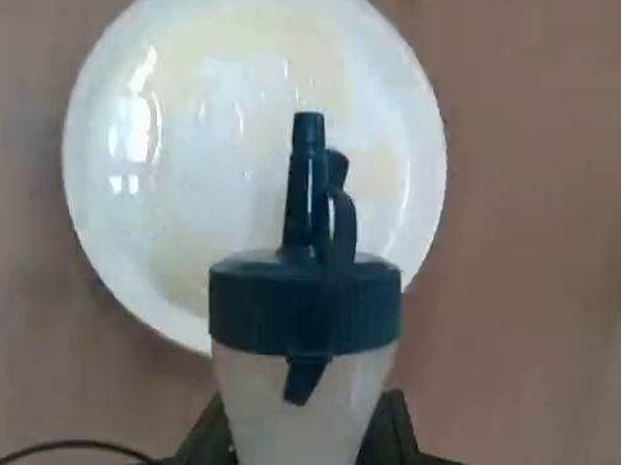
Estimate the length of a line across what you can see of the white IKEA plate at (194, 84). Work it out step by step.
Actual size ≈ 18.0 cm
Edge pixels: (68, 207), (428, 84)
Size in the image = √((428 - 68)² + (207 - 84)²) = 380 px
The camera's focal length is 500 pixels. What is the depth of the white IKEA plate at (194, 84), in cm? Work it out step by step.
Distance from the camera = focal length × actual size / size in the image = 500 × 18.0 / 380 = 23.7 cm
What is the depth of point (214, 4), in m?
0.220
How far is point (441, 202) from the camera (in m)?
0.267
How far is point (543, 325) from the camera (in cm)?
34.3
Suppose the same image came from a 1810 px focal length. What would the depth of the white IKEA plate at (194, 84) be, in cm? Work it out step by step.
Distance from the camera = focal length × actual size / size in the image = 1810 × 18.0 / 380 = 85.7 cm
